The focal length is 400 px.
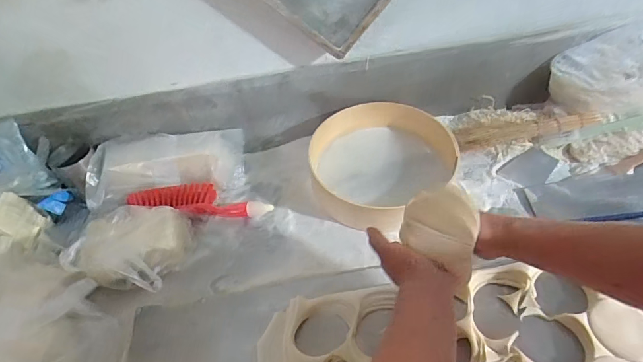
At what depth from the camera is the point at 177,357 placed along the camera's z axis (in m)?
0.610

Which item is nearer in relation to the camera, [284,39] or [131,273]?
[131,273]

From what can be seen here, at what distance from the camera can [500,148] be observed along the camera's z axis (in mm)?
906

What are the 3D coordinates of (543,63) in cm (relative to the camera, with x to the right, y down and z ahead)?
(52.1, -27.5, 92.8)

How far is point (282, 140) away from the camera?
3.255 feet

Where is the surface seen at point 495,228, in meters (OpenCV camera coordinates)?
(0.206, 0.057, 0.469)

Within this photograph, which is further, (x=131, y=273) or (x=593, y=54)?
(x=593, y=54)

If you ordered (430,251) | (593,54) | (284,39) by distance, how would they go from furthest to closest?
(593,54) > (284,39) > (430,251)

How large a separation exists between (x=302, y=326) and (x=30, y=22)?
2.374ft

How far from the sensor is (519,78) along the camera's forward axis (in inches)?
37.37

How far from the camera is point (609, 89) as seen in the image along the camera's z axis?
842 mm

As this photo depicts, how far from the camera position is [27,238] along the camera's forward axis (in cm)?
78.7

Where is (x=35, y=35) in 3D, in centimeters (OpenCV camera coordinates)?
(-53.3, -27.1, 73.7)

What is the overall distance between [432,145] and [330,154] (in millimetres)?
256

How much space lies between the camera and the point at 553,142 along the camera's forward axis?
87.2 centimetres

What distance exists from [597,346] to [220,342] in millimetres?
544

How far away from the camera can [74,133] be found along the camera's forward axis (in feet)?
2.876

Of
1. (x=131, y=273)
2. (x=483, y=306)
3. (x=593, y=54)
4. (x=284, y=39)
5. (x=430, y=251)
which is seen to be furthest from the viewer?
(x=593, y=54)

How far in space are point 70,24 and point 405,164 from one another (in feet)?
2.371

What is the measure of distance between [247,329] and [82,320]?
0.890 feet

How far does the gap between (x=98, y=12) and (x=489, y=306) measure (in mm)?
844

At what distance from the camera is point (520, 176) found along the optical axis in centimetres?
85.4

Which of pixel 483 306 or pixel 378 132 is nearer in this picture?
pixel 483 306
